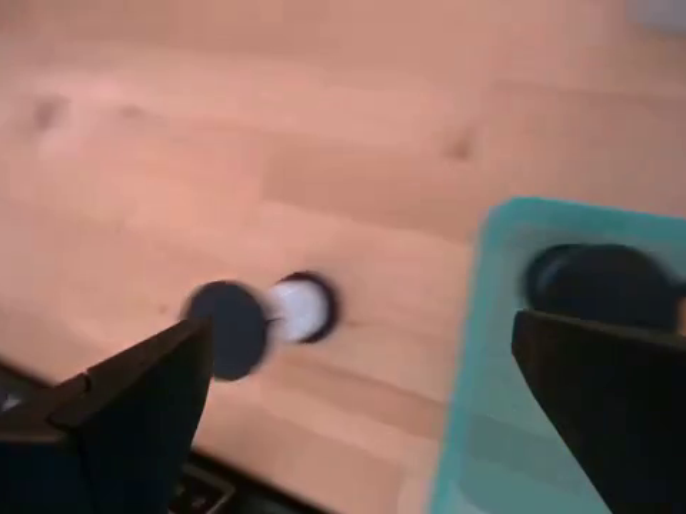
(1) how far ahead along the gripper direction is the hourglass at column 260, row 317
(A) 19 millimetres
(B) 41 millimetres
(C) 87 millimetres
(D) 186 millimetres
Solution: C
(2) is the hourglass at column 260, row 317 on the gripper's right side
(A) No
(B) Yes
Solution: A
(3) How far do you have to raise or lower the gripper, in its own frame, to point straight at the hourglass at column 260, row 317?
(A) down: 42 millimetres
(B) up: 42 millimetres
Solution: A
